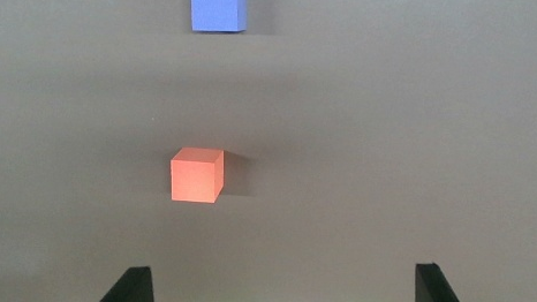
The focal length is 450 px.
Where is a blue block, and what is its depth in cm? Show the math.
Pixel: (217, 4)
Edge pixels: (191, 7), (246, 7)
Size in the image = 246 - 191 = 55 px
True size: about 6.9 cm
Depth = focal length * true size / size in the image = 450 * 6.9 / 55 = 56.5 cm
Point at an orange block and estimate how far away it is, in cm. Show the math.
Pixel: (197, 168)
Edge pixels: (197, 148), (197, 201)
Size in the image = 201 - 148 = 53 px
True size: about 7.8 cm
Depth = focal length * true size / size in the image = 450 * 7.8 / 53 = 66.2 cm
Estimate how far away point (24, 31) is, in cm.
64.3
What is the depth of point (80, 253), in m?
0.723
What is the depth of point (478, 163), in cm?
65.7
